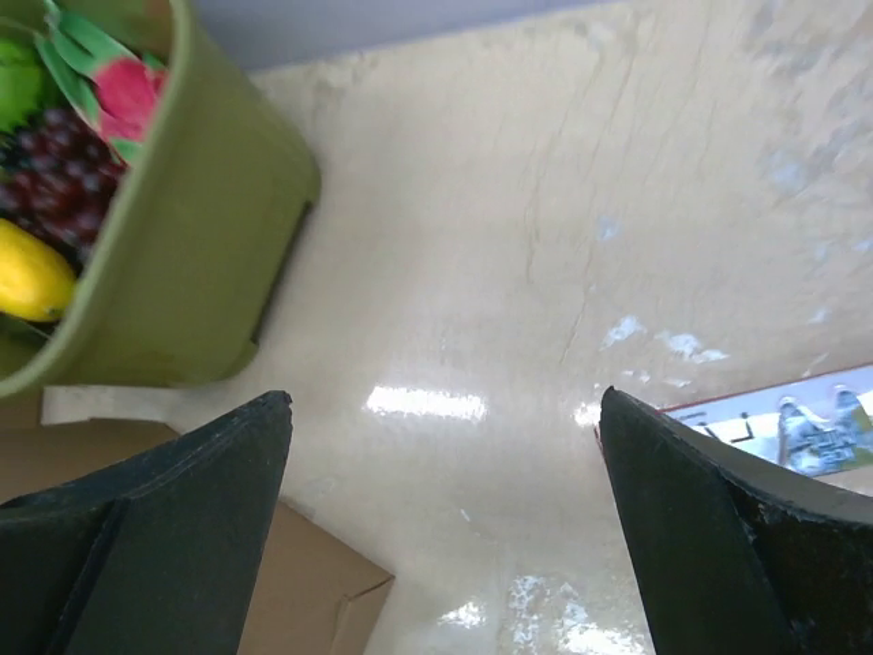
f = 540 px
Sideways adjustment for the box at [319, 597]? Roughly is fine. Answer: Left 3 in
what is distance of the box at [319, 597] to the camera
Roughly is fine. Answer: About 12 in
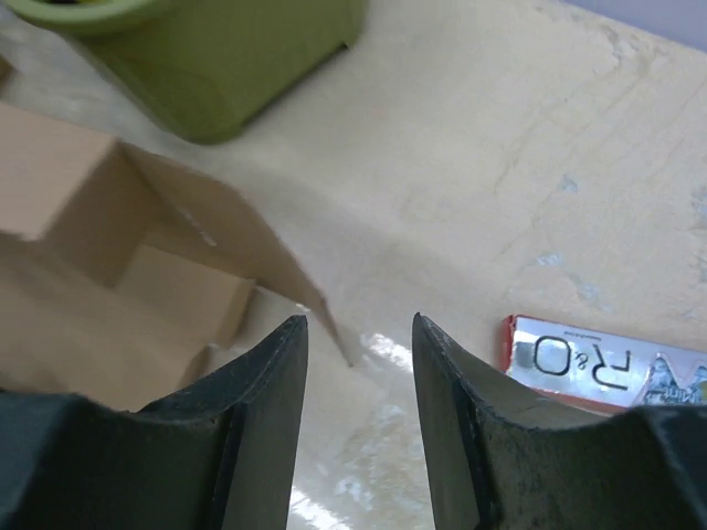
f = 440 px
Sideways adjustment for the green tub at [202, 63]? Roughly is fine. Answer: Left 4 in
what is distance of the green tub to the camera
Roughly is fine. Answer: About 12 in
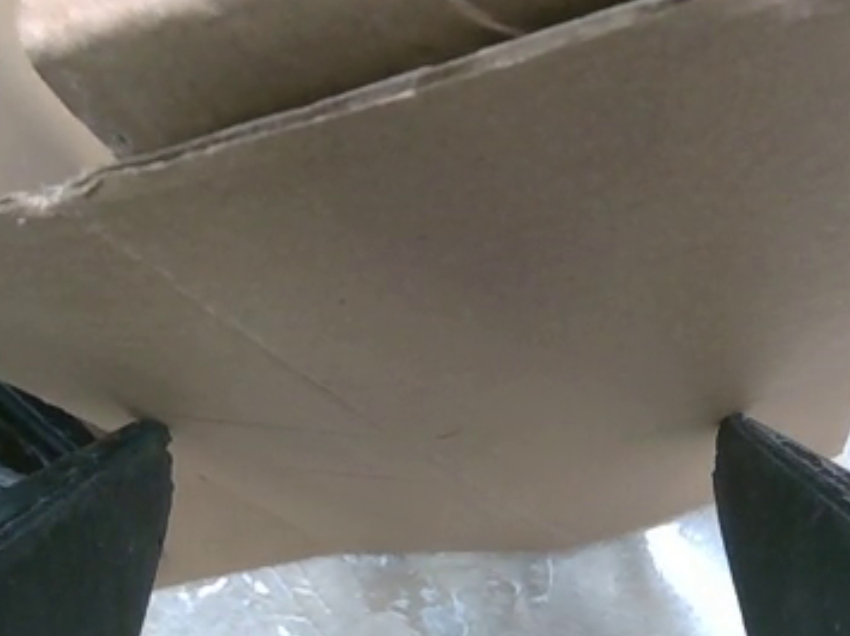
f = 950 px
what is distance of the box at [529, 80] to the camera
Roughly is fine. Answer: About 3 in
